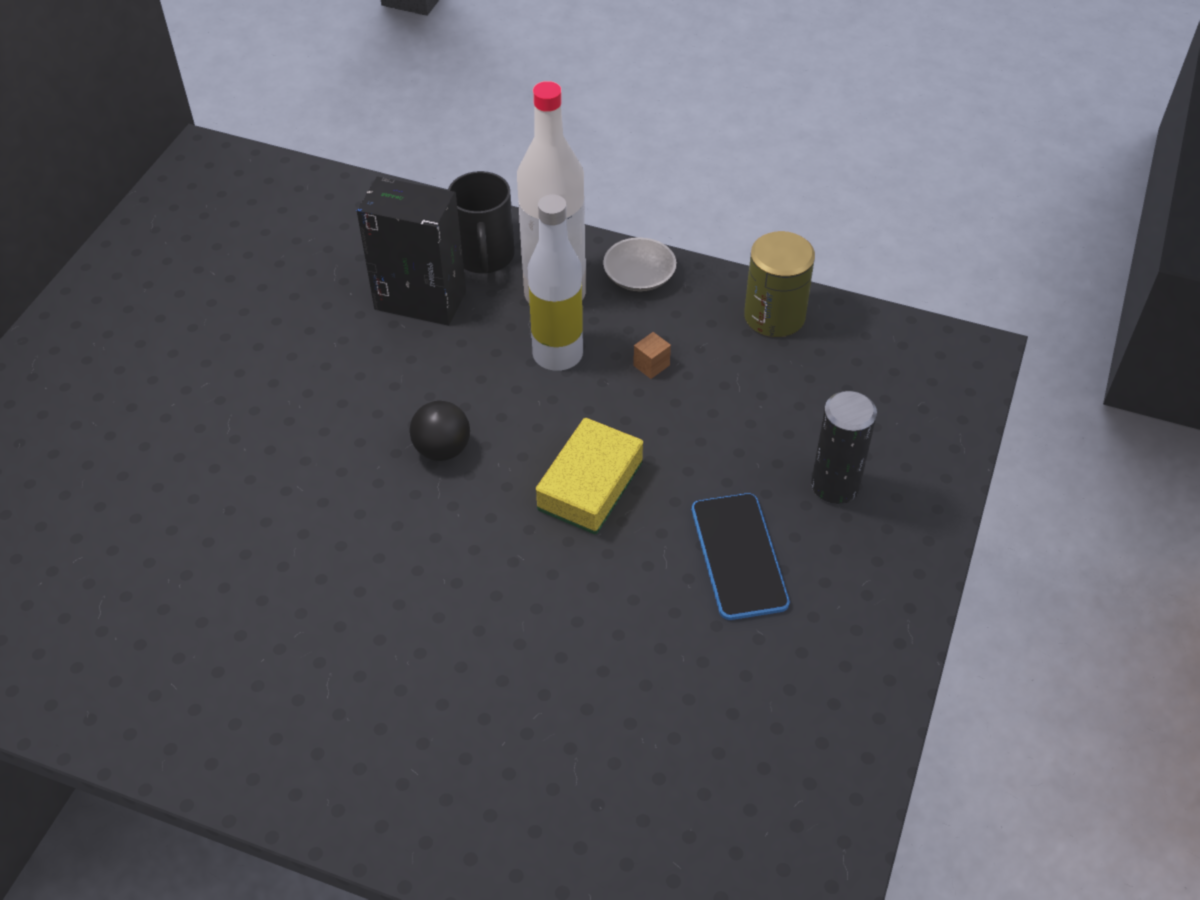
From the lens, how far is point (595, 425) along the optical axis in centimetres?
156.6

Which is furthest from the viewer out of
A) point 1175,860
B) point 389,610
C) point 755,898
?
point 1175,860

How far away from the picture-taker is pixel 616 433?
61.37 inches

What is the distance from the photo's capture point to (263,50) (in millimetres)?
3333

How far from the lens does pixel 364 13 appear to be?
11.234 feet

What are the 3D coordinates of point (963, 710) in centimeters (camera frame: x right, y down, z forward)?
(57.4, 41.2, 224.3)

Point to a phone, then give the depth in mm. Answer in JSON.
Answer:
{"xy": [739, 556], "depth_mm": 1494}

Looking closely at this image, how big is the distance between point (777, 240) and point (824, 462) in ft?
0.98

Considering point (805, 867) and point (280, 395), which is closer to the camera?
point (805, 867)

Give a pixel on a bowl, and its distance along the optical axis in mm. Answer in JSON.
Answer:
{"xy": [639, 264], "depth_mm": 1776}

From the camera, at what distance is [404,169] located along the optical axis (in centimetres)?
306.4

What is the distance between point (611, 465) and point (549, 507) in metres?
0.08

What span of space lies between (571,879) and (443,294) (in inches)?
27.98

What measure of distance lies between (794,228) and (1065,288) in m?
0.55

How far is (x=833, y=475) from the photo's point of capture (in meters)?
1.50

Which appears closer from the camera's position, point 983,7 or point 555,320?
point 555,320

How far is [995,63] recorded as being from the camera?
129.66 inches

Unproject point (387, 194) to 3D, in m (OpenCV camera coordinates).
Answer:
(-0.243, -0.292, 1.624)

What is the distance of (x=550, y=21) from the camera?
340.2 centimetres
